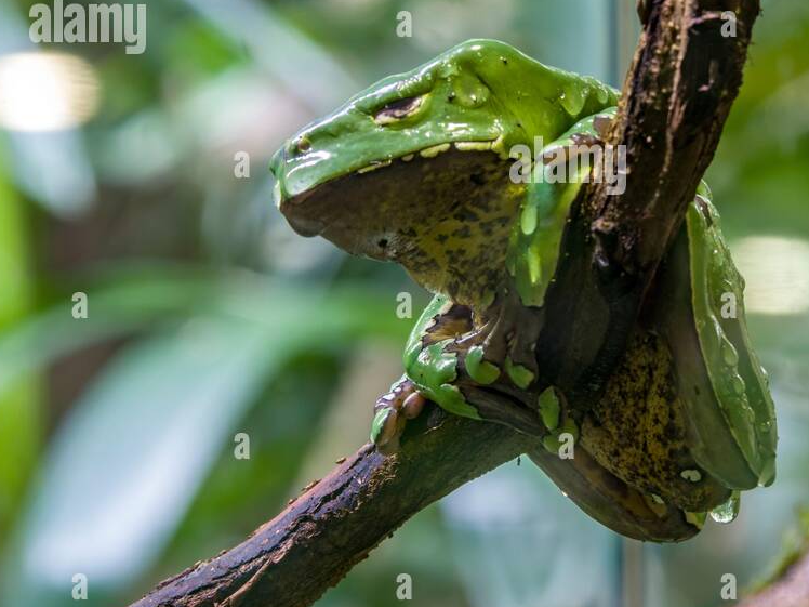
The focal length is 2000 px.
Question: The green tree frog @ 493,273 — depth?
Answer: The camera is separated from the green tree frog @ 493,273 by 283 mm.

